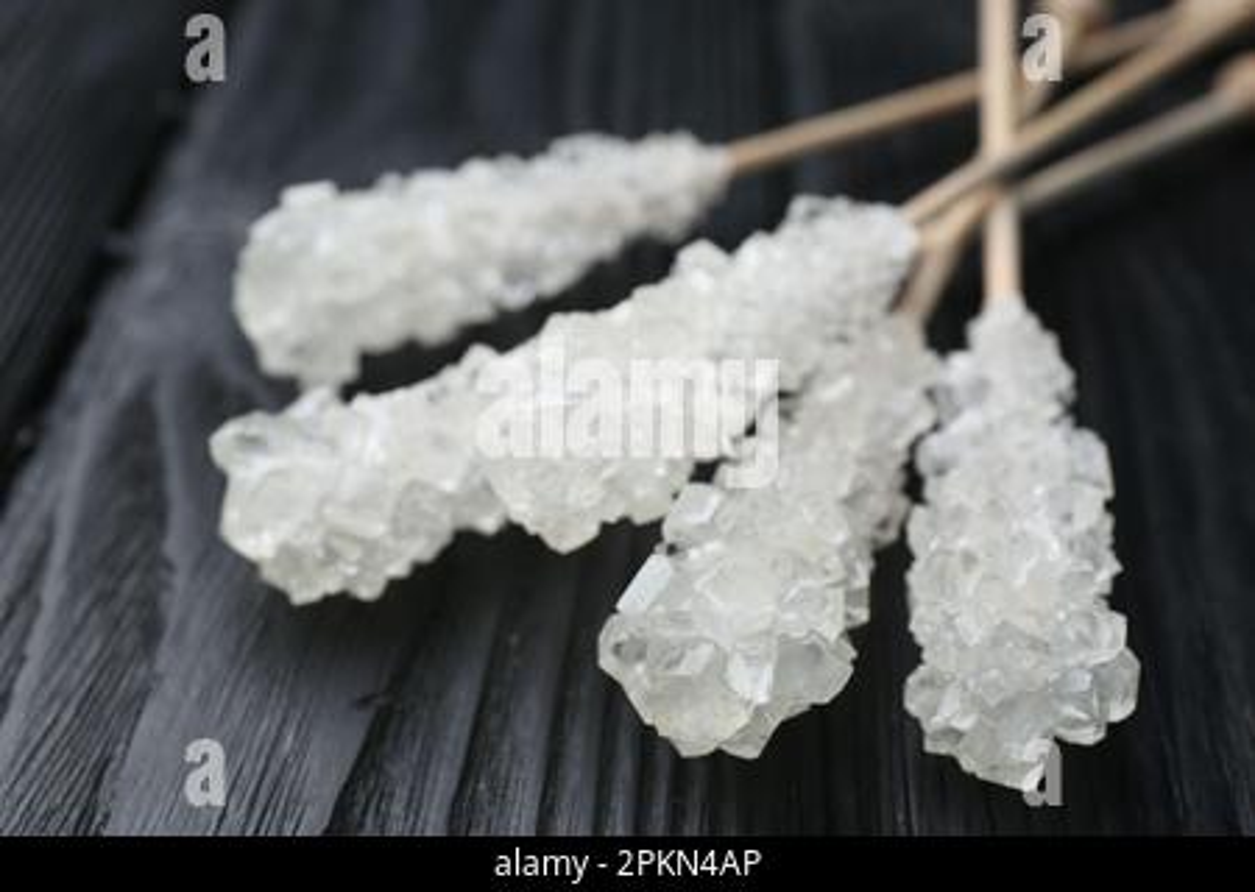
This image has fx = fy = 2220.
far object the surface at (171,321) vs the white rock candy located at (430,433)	surface at (171,321)
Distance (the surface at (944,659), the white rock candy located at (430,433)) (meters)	0.052
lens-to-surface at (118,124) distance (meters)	0.264
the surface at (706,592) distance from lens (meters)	0.194
